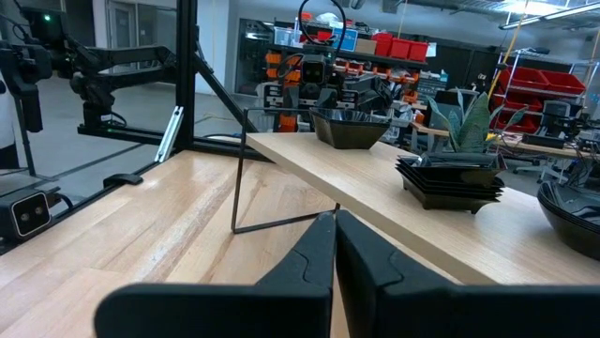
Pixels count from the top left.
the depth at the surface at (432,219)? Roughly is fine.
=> ~23 cm
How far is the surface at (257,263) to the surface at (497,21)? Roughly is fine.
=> ~490 cm
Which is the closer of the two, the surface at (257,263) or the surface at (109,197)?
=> the surface at (257,263)
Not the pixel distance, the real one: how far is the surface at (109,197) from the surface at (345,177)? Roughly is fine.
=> ~41 cm
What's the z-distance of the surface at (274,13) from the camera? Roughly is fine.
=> ~398 cm
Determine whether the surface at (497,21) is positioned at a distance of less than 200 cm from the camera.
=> no
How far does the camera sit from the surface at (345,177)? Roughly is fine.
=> ~29 cm
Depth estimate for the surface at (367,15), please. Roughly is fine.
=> ~415 cm
